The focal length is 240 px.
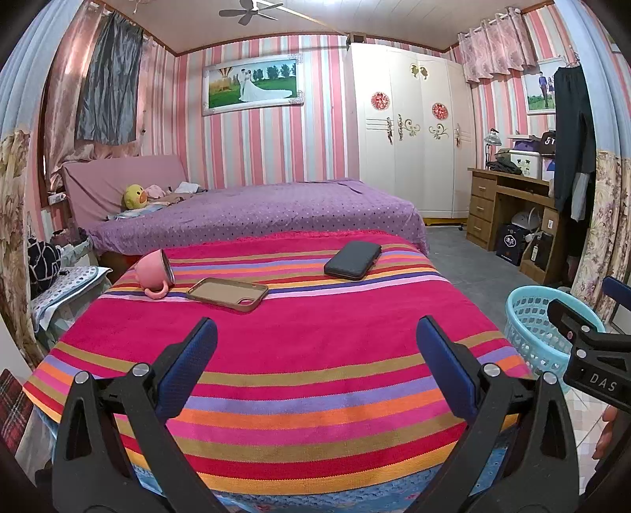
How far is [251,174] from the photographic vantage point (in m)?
2.948

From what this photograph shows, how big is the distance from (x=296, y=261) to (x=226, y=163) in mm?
2838

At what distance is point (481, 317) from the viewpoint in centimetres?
30.0

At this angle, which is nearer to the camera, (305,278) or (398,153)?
(305,278)

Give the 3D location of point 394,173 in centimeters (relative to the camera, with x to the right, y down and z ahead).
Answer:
(84.9, -83.8, 245.1)

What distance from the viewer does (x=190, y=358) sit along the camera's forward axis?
8.3cm

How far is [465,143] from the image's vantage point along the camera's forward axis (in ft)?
7.688

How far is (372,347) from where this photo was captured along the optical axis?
0.276m

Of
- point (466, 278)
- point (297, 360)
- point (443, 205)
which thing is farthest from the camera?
point (443, 205)

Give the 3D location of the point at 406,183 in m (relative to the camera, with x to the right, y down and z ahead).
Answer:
(1.008, -0.748, 2.495)

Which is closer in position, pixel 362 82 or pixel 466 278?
pixel 466 278

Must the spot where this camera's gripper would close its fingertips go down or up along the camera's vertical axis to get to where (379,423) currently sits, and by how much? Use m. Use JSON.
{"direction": "down", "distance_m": 0.124}

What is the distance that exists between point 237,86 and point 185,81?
79.3 cm

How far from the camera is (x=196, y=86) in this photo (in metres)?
2.421

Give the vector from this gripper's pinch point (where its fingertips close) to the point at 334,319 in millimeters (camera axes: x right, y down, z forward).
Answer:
(26, 61, 201)

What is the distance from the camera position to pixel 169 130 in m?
2.517

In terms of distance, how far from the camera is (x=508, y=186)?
1.564m

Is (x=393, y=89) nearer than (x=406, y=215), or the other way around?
(x=406, y=215)

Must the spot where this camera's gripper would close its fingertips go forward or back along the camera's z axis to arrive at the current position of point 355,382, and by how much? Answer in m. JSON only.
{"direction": "forward", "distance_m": 0.097}

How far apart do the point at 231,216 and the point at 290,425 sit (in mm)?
1151

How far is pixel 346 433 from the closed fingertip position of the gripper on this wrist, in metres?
0.136

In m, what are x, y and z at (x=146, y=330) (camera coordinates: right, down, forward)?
(-0.260, 0.123, 0.296)

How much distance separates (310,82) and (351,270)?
9.965 ft

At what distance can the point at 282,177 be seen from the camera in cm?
298.8

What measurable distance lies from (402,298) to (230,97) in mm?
3230

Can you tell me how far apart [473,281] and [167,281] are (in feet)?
5.448

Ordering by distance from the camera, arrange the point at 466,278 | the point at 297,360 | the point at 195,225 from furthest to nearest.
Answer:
1. the point at 466,278
2. the point at 195,225
3. the point at 297,360
